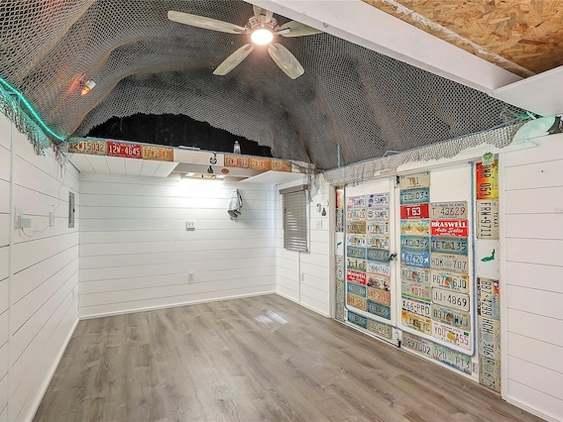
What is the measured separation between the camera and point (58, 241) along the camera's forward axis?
9.11 feet

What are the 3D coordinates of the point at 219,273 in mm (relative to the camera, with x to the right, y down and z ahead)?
(-1040, 1051, 4915)

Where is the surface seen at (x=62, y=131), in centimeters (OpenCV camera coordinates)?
(-191, -70, 252)

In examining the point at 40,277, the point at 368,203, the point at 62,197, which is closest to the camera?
the point at 40,277

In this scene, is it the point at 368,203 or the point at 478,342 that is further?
the point at 368,203

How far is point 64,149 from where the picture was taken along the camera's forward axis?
9.18ft

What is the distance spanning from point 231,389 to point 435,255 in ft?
7.17

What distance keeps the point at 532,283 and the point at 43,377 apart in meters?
3.78

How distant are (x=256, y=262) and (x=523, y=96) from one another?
4.22 m

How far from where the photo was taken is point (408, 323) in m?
3.07

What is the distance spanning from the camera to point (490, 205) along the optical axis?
245cm

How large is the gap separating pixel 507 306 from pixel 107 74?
3.56 metres

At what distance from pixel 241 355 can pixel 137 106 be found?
276 centimetres

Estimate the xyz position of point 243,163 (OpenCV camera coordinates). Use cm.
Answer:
(-49, -60, 376)

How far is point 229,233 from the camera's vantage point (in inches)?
197

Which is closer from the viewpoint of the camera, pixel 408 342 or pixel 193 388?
pixel 193 388

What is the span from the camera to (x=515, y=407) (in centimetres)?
220

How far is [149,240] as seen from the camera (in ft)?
14.5

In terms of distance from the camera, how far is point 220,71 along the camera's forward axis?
2.37 metres

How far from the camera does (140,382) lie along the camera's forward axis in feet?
8.12

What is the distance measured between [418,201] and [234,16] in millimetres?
2389

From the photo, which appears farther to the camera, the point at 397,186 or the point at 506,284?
the point at 397,186

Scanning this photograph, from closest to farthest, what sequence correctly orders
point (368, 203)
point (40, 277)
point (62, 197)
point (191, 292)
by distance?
point (40, 277), point (62, 197), point (368, 203), point (191, 292)
